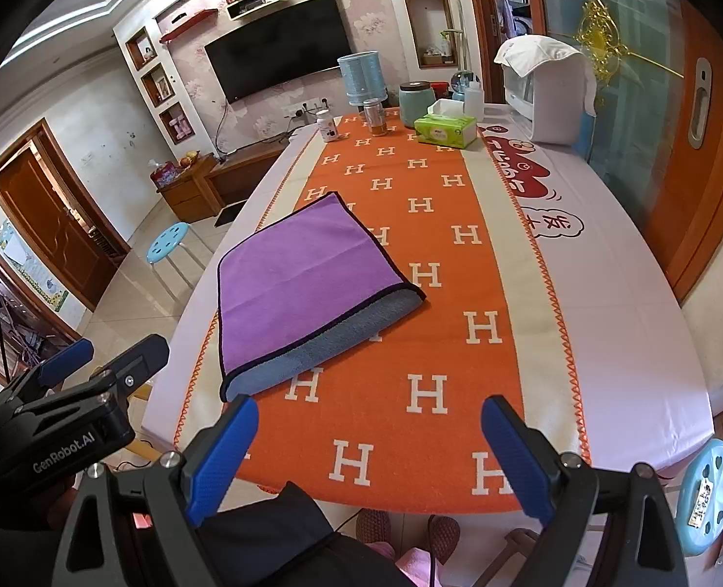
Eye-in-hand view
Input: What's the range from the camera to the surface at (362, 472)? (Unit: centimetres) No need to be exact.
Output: Close to 27 cm.
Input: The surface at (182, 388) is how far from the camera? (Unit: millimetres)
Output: The depth is 388 mm.
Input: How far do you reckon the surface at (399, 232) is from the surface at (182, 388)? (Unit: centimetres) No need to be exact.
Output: 43 cm
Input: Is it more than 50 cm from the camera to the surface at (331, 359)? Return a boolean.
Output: false
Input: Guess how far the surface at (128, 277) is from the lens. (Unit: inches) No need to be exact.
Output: 90 in, roughly.
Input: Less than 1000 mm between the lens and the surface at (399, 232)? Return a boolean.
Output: true
